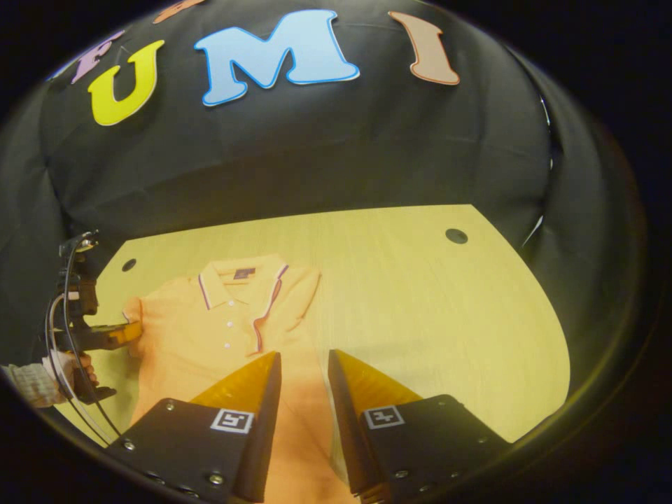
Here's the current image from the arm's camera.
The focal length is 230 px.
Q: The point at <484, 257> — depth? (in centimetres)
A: 41.5 cm
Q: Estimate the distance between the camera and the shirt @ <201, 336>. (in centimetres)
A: 29.4 cm
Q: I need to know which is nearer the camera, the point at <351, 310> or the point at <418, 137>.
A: the point at <351, 310>
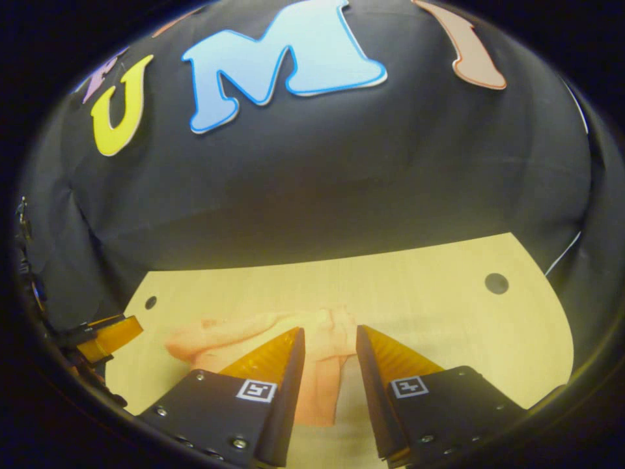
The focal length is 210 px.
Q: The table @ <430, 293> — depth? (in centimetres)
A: 27.0 cm
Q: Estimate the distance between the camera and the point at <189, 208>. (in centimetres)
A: 31.8 cm
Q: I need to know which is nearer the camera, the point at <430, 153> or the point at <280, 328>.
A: the point at <430, 153>
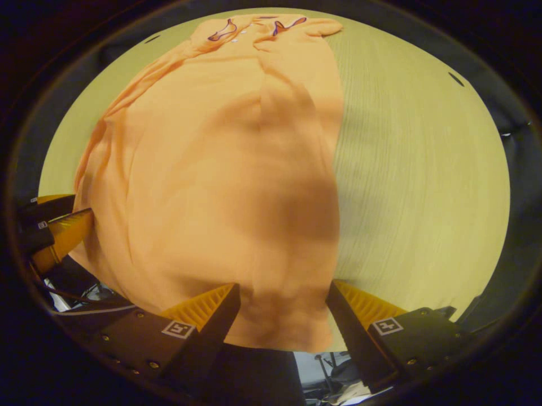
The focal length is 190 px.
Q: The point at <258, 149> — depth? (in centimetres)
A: 13.1 cm
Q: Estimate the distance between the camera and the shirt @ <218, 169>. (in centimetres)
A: 13.2 cm
